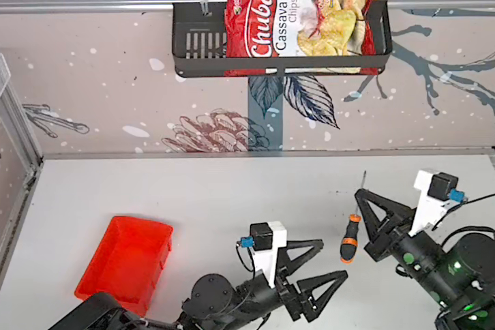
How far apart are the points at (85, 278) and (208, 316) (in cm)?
39.9
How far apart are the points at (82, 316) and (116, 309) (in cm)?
3.5
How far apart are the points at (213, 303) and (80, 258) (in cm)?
50.3
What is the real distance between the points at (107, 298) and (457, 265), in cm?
41.4
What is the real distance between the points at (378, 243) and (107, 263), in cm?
58.6
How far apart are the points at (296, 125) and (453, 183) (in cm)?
60.3
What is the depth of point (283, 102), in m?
1.179
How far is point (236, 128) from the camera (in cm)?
122.6
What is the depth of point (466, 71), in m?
1.106
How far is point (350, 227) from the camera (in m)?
0.771
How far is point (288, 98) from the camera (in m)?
1.166
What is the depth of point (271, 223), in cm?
70.4
